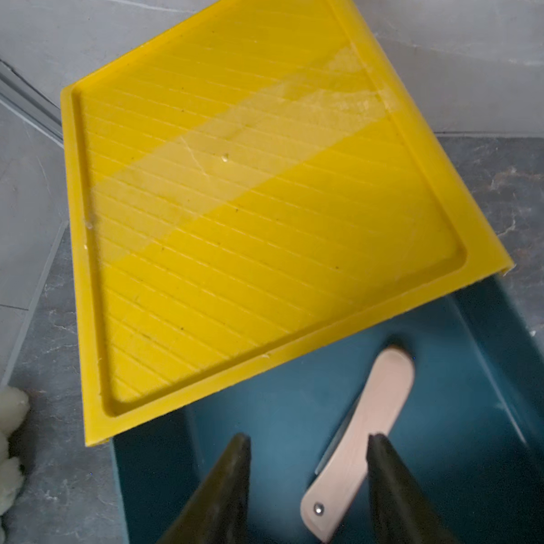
**Question:** How far across, left or right, is the open drawer at (483,377) from the jaws (cm)?
**Answer:** 9 to the right

**Question:** Measured only along the gripper's pointing direction, how far away from the fingertips is the open drawer at (483,377) (cm)? Leave out the unit.
**Answer:** 6

